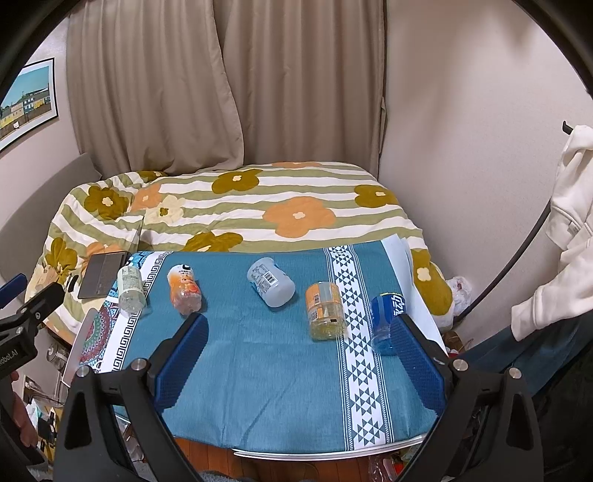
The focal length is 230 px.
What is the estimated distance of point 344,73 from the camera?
108.6 cm

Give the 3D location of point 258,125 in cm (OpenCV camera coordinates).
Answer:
(-25.3, -82.3, 130.2)

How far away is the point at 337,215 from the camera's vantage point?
0.930 meters

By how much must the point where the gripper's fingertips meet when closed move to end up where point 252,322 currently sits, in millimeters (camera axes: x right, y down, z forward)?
(-80, 88, 256)

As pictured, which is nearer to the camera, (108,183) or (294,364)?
(294,364)

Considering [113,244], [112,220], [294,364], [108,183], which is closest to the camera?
[294,364]

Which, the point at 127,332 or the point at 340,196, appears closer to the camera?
the point at 127,332

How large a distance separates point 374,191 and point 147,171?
1.538 meters

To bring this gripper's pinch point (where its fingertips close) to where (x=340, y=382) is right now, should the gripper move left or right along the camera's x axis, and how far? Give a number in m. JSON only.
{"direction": "right", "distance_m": 0.065}

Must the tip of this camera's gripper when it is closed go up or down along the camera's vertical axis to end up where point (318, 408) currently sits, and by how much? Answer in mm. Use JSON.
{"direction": "down", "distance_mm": 190}

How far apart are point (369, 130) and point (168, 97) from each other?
4.418 feet

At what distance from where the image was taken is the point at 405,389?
0.281 meters

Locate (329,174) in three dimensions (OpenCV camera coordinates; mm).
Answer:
(179, -432, 1207)

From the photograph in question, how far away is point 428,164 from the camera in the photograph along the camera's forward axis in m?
0.900

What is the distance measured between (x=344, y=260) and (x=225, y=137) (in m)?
1.171

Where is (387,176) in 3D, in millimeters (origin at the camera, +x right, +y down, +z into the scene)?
(583, -489, 1328)

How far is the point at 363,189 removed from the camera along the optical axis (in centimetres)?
110.0

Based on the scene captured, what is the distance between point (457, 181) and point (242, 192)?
0.995m

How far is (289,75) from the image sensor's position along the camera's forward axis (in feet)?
3.555

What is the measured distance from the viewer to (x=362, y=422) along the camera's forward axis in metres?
0.251

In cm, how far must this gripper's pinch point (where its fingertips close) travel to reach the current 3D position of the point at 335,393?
24.3

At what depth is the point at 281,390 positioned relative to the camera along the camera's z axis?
0.295m

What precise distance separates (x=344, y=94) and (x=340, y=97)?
40 millimetres

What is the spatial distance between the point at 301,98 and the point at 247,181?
2.143 ft

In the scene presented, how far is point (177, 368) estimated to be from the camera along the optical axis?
0.074m

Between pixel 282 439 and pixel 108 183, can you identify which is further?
pixel 108 183

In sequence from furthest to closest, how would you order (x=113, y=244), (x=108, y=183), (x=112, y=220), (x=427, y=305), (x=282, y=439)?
(x=108, y=183) > (x=112, y=220) > (x=113, y=244) > (x=427, y=305) > (x=282, y=439)
